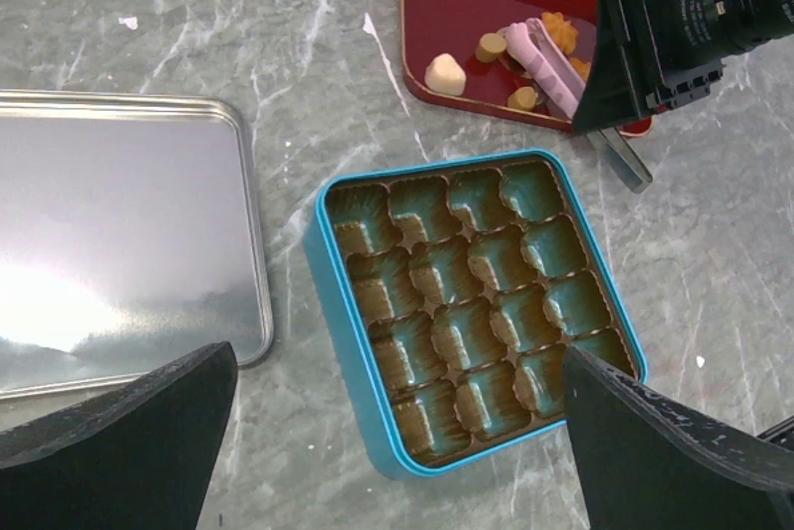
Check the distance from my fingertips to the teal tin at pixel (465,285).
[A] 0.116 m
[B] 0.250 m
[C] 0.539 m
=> [B] 0.250 m
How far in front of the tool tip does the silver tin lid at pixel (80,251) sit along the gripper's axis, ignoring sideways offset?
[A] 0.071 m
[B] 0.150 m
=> [B] 0.150 m
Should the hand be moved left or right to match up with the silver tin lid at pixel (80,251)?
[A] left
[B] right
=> [A] left
